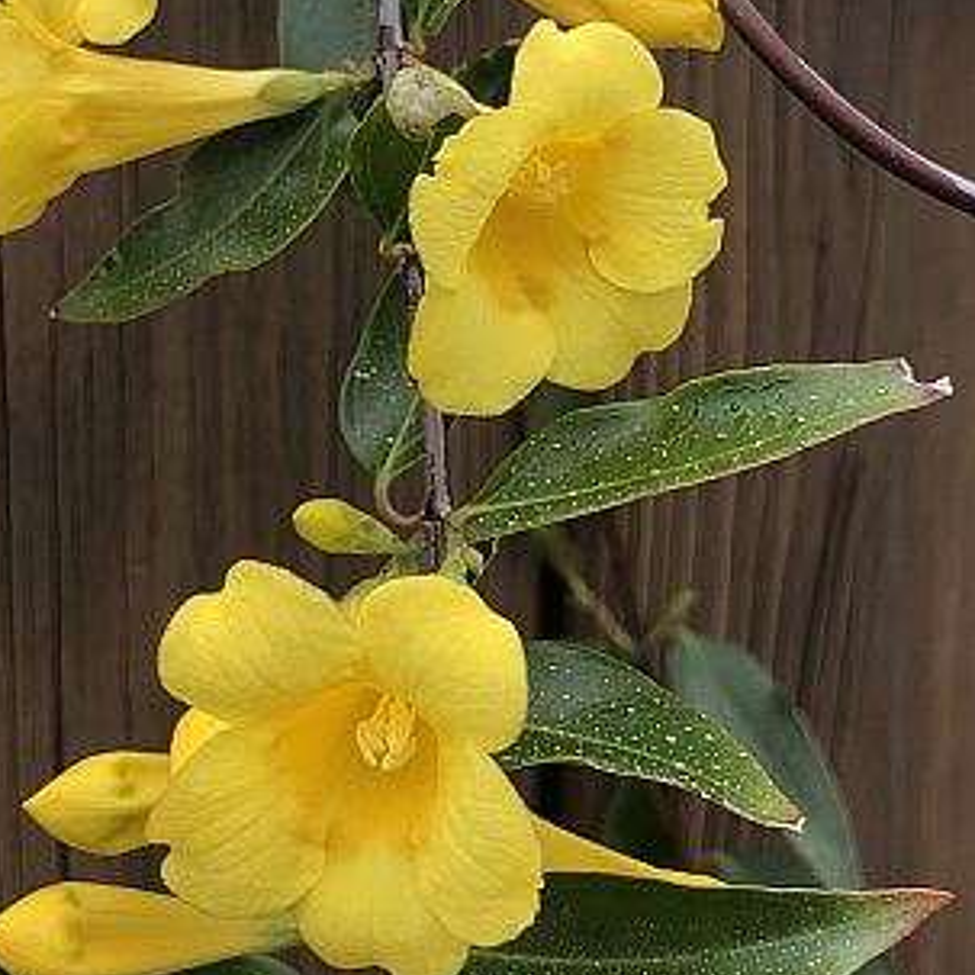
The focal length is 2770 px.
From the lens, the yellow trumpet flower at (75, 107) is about 22.5 centimetres away.
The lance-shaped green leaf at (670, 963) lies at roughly 21.6 centimetres from the camera.
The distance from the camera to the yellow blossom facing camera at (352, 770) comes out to 20.4 centimetres.
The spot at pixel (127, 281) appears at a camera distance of 23.4 centimetres.
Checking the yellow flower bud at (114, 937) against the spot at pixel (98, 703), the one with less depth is the yellow flower bud at (114, 937).
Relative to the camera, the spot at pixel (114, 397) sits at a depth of 26.0 centimetres.
